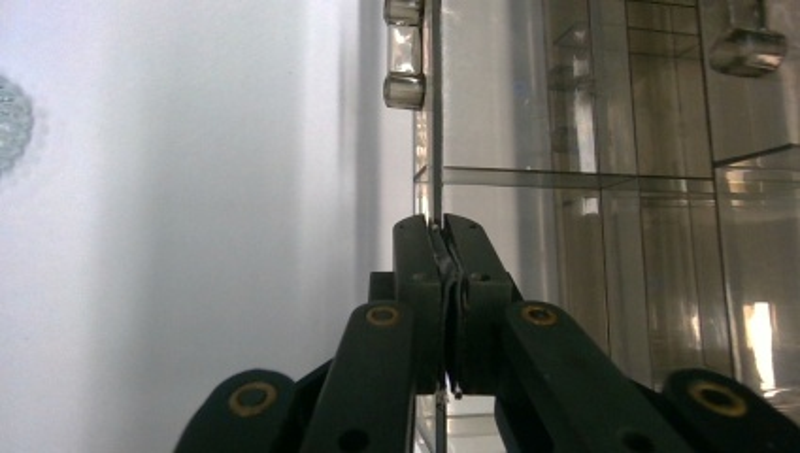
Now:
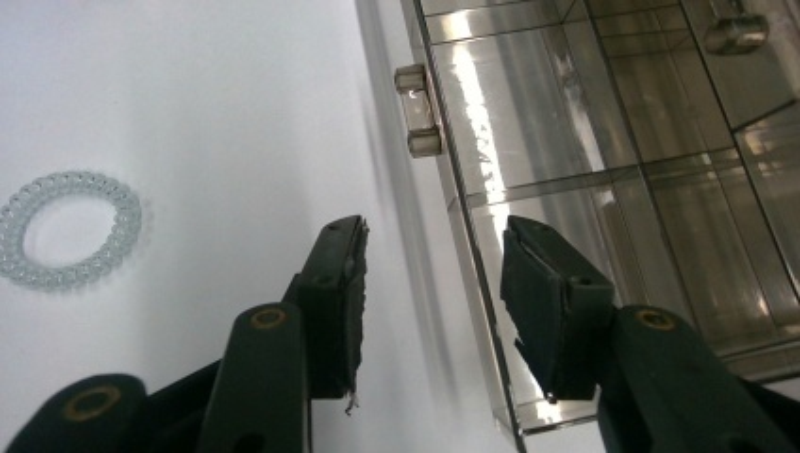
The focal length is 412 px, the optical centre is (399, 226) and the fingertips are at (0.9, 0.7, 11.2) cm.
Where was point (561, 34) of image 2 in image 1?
[584, 6]
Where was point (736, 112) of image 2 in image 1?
[724, 144]
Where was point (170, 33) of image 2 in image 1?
out of view
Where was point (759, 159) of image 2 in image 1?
[734, 197]
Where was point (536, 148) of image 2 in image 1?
[525, 129]
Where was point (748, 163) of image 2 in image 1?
[720, 198]
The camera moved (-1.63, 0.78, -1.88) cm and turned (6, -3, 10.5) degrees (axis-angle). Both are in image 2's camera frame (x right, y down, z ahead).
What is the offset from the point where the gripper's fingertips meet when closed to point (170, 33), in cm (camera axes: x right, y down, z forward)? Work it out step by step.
In image 1: out of view, so can't triangulate
Depth by eye: about 19.4 cm
Right of the camera: about -10.9 cm
Down from the camera: about -9.2 cm
Offset = (right, down, depth) - fingertips = (-10.9, -9.2, 19.4) - (0.9, 0.7, 11.2) = (-11.8, -9.9, 8.2) cm
Between the fingers? no
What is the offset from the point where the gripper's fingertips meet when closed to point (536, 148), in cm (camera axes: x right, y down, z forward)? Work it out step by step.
In image 1: (525, 129)
Lens distortion: small
With the camera's turn undone = (525, 129) rotated by (-6, 3, -10.5) degrees = (530, 149)
Parallax in x = 530 - 536 = -6 px, too small to triangulate
Depth by eye: about 19.9 cm
Right of the camera = (x - centre x) * depth / focal length = (536 - 399) * 19.9 / 412 = 6.6 cm
Down from the camera = (y - centre y) * depth / focal length = (148 - 226) * 19.9 / 412 = -3.8 cm
Offset = (right, down, depth) - fingertips = (6.6, -3.8, 19.9) - (0.9, 0.7, 11.2) = (5.7, -4.5, 8.7) cm
Between the fingers? no
